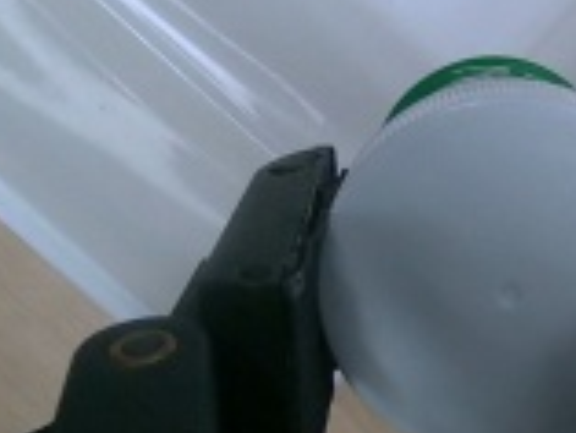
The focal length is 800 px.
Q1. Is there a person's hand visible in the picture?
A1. No, there is no hand in view.

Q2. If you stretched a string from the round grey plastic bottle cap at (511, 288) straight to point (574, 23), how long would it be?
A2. 201 millimeters

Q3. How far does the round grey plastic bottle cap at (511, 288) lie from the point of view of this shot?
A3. 82 millimeters

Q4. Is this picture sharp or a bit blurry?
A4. It is a bit blurry, with soft edges and little fine detail.

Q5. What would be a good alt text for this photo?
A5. A black gripper finger beside a round, pale grey plastic object with a green edge, with shiny clear plastic behind them.

